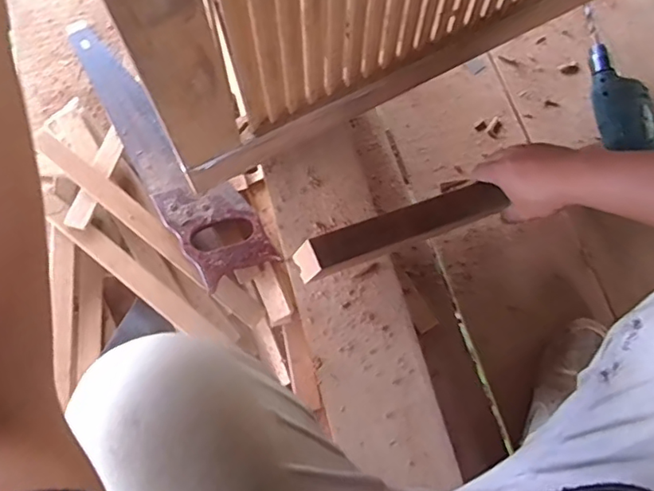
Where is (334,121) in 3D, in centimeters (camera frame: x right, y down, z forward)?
(1.0, -15.6, 69.1)

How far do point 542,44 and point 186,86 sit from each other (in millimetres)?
628

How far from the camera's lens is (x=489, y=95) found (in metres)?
0.842

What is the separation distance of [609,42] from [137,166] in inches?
29.81

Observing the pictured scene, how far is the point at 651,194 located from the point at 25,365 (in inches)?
18.64

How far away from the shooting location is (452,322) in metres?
0.754

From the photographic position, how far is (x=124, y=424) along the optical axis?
0.309 m

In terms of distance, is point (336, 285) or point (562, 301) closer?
point (336, 285)

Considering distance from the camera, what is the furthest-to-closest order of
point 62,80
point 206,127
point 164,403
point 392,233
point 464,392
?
point 62,80 > point 464,392 > point 392,233 > point 206,127 > point 164,403

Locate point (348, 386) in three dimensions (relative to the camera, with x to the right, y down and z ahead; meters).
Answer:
(0.024, 0.160, 0.638)

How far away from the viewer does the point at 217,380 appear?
335 millimetres

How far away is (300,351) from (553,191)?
0.360m

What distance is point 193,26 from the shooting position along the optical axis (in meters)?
0.445

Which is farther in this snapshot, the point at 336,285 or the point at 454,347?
the point at 454,347

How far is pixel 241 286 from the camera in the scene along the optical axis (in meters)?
0.732

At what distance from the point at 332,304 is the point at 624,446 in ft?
1.143

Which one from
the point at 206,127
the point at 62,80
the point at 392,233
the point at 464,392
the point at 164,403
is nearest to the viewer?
the point at 164,403

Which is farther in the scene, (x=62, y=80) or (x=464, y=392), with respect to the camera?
(x=62, y=80)

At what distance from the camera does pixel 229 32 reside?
488 millimetres

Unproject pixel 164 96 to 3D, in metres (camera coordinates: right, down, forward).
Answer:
(-0.145, -0.133, 0.489)

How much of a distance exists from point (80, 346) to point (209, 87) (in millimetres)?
411

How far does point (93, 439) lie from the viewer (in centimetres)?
31.0

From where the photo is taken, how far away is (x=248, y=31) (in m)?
0.500
